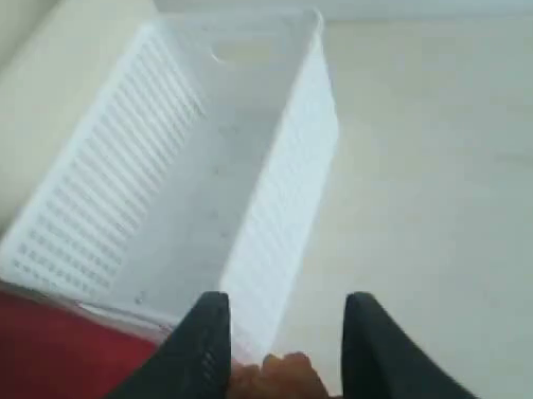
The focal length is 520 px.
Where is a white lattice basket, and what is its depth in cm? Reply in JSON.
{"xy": [181, 193], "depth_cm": 39.4}
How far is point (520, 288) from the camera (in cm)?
28.5
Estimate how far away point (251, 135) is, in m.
0.406
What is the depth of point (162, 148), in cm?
40.5
